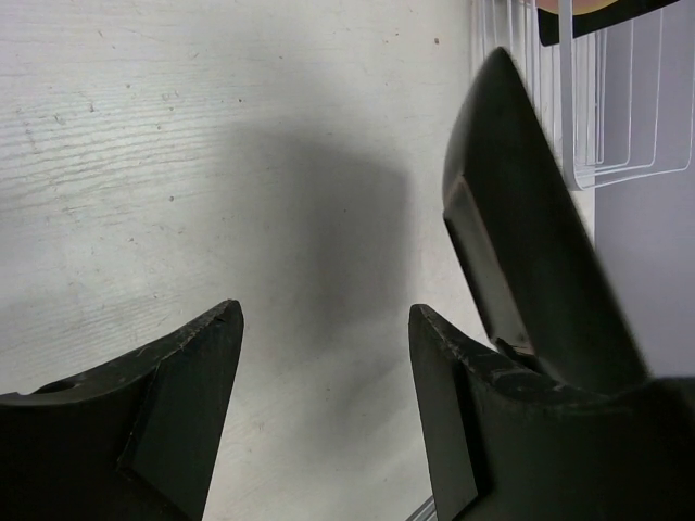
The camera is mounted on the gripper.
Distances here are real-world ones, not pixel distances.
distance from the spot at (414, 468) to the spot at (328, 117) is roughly 369 mm
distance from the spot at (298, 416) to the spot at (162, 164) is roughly 218 mm
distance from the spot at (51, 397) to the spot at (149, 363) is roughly 24 mm
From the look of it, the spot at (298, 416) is 347 mm from the camera.
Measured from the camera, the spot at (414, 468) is 458 mm away.
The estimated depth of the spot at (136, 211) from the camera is 250 mm.
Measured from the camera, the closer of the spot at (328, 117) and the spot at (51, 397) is the spot at (51, 397).
